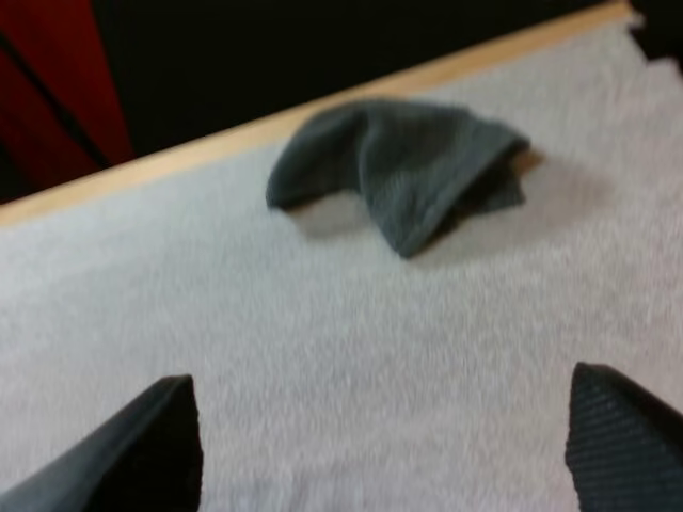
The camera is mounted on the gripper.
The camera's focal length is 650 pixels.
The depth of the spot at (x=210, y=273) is 60 centimeters.
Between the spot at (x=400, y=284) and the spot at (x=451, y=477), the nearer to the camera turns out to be the spot at (x=451, y=477).
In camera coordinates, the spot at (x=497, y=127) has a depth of 50 centimeters.
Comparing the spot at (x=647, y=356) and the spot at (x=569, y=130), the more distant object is the spot at (x=569, y=130).
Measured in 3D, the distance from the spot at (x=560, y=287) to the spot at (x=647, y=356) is 7 centimeters.
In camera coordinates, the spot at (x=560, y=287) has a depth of 42 centimeters.
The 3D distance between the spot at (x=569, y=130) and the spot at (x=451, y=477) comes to 30 centimeters.
